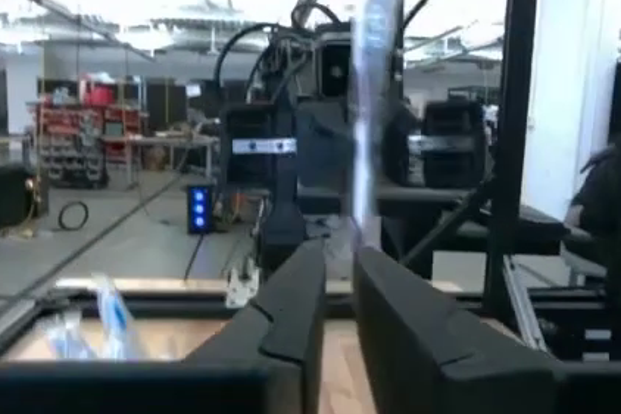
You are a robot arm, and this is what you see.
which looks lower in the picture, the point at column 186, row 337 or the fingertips the point at column 186, row 337
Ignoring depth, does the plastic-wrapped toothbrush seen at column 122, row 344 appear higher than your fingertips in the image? no
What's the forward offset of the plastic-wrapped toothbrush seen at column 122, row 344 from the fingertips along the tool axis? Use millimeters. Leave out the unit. 143
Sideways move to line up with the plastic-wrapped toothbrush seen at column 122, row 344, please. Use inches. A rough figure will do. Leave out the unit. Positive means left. 5
